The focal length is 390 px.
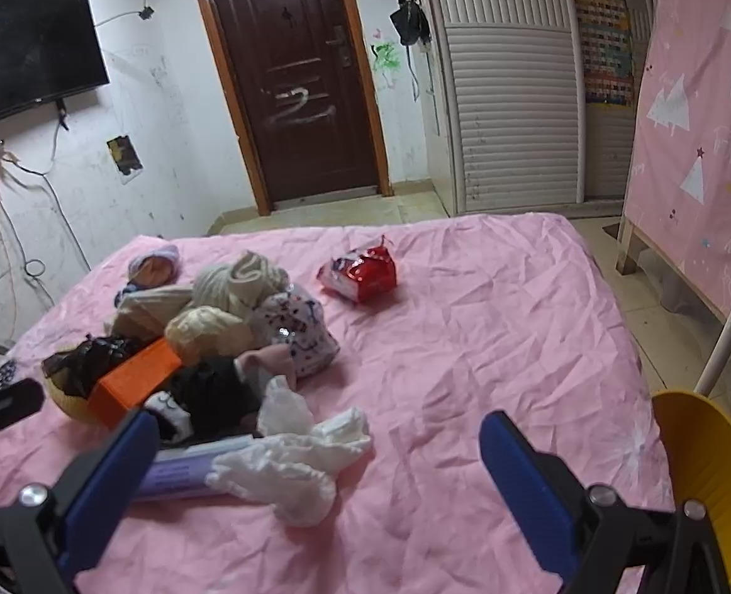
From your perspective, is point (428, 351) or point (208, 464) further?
point (428, 351)

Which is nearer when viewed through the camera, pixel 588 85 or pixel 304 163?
pixel 588 85

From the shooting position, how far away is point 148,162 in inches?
65.38

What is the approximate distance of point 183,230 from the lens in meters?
1.993

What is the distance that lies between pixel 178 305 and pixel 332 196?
2388 millimetres

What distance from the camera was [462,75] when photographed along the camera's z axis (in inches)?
60.48

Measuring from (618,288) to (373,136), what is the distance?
5.402ft

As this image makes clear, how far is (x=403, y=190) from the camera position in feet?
8.150

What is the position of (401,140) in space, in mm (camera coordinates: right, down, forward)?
(247, -983, 2308)

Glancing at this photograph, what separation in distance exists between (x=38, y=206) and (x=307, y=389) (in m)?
1.299

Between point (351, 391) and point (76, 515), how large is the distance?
177 millimetres

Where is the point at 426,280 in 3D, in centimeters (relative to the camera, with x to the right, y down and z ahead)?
(4.8, -1.3, 30.2)

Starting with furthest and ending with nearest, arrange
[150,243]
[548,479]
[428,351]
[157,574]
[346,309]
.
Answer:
[150,243] → [346,309] → [428,351] → [157,574] → [548,479]

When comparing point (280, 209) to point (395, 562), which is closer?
point (395, 562)

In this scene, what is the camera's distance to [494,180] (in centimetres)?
184.1

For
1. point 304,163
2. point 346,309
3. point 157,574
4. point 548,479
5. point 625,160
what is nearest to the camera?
point 548,479

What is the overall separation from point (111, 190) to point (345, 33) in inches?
62.85

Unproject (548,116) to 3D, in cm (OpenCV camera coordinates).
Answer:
(93.6, -89.2, 162.8)

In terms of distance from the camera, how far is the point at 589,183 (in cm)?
186.0

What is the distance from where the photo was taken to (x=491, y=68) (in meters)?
1.510

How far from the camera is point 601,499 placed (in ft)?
0.221

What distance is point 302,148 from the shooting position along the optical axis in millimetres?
2345

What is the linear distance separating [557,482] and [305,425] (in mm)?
121
